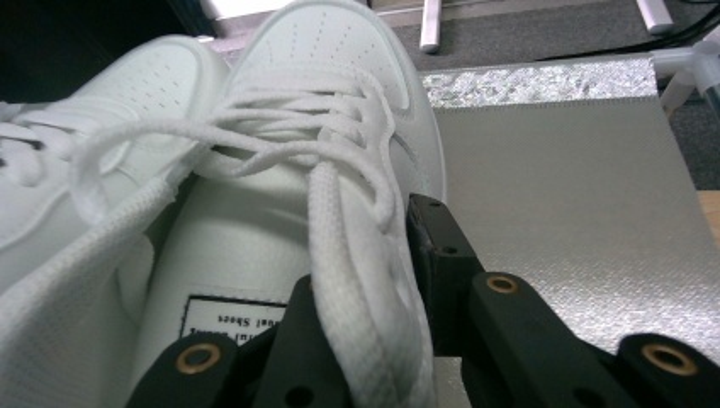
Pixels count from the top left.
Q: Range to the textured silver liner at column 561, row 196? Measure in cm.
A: 16.4
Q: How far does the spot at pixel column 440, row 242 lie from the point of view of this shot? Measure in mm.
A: 82
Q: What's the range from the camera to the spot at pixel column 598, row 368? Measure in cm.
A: 5.1
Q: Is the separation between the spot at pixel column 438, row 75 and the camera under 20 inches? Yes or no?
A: yes
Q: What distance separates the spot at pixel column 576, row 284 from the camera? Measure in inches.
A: 5.7
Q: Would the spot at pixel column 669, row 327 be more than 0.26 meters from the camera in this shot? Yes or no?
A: no
